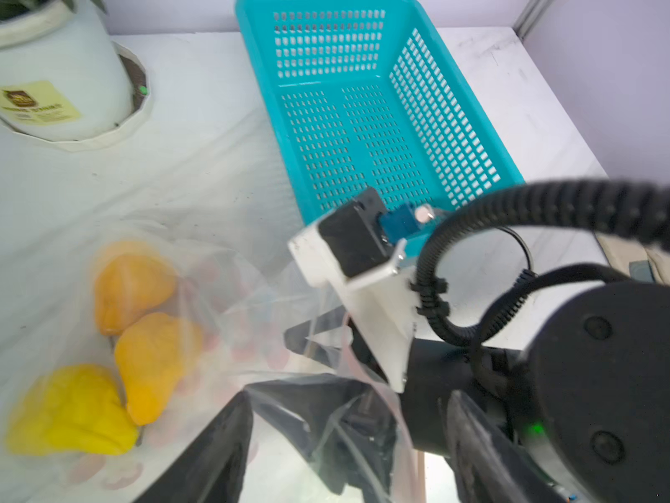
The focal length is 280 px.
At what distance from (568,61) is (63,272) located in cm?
93.2

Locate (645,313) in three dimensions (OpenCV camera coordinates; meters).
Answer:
(0.093, 0.017, 0.077)

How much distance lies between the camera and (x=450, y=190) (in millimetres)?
422

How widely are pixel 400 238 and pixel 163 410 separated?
28.9cm

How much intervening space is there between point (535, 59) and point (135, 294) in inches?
35.28

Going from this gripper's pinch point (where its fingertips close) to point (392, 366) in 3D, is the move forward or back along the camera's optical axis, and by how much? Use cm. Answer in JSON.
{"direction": "forward", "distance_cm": 4.9}

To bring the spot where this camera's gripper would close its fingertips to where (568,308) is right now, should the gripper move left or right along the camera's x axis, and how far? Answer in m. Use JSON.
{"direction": "right", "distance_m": 0.070}

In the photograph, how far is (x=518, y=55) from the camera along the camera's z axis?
599mm

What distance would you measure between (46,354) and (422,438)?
349 mm

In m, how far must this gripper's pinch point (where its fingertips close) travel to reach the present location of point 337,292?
0.052

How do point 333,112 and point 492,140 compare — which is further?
point 333,112

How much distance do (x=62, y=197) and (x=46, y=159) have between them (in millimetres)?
54

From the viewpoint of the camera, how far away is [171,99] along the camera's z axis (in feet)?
1.345

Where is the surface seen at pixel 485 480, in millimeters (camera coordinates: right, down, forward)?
(38, 54, 68)

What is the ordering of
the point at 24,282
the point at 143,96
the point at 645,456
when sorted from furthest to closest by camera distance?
the point at 143,96 → the point at 24,282 → the point at 645,456

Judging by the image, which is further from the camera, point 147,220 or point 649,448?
point 147,220

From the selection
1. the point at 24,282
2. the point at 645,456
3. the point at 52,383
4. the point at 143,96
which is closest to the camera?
the point at 645,456

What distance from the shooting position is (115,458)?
27.1 centimetres

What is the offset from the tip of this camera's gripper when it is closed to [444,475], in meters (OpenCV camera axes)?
(0.113, 0.179, 0.205)

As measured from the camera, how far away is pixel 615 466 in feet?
0.223

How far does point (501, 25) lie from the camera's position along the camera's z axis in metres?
0.623

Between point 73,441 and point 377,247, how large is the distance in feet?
1.033

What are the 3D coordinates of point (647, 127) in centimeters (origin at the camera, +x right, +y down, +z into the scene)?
(58.6, -21.8, 48.0)

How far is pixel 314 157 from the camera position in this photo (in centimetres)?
41.1

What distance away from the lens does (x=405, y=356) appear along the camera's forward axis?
5.89 inches

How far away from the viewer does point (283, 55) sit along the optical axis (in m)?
0.416

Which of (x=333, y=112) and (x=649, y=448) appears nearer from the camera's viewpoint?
(x=649, y=448)
